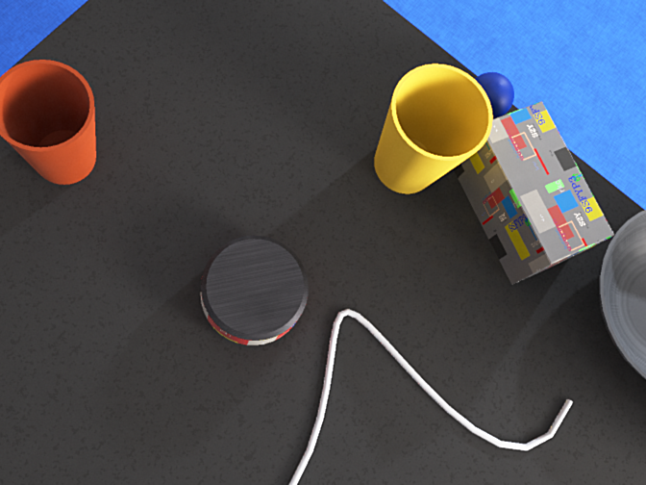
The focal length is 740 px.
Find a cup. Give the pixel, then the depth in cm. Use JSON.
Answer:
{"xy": [433, 124], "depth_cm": 64.9}

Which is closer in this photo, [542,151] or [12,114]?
[12,114]

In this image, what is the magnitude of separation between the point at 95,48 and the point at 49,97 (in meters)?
0.095

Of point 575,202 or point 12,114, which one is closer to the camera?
point 12,114

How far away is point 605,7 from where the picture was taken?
6.031ft

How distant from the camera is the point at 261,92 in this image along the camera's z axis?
671 mm

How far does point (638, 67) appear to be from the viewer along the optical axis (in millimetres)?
1806

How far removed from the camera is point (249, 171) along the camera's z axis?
0.649m

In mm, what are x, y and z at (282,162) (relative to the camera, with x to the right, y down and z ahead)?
(-36, -71, 656)

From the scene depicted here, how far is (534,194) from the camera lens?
0.600 metres

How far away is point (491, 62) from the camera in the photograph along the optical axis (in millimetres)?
1741

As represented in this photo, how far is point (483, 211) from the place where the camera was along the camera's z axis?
2.158 feet

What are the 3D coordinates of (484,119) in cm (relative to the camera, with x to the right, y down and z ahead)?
(12.7, -9.6, 58.3)

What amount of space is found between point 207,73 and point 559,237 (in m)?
0.336

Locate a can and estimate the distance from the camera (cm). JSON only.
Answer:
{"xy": [254, 290], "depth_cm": 58.5}

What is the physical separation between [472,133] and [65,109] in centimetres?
32.7

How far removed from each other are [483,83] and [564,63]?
4.015 ft

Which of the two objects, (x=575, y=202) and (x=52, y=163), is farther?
(x=575, y=202)

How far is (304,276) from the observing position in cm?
59.6
